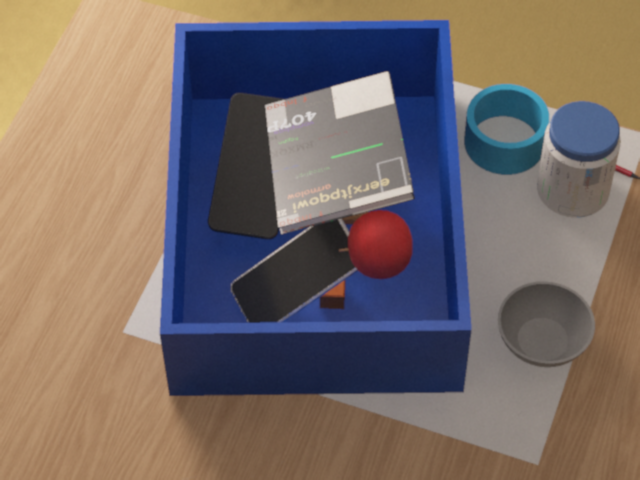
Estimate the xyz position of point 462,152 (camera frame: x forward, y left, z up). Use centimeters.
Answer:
(190.7, -16.0, 9.8)

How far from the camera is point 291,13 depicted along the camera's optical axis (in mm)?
3281

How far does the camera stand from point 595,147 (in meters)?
1.767

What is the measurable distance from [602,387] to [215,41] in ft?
1.848

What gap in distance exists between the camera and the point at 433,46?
6.167 feet

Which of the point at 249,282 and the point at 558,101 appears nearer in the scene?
the point at 249,282

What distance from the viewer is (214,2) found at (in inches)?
129.87

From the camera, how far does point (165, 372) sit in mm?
1691

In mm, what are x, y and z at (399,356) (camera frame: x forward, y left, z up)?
(1670, -78, -115)

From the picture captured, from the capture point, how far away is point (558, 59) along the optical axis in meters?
3.210

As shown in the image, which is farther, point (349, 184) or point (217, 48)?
point (217, 48)

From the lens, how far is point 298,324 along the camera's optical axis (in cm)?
163.6

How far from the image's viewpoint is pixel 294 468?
168.2cm

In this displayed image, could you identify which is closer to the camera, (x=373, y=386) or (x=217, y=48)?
(x=373, y=386)

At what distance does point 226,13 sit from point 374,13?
286mm

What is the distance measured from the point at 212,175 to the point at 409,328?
36.2cm
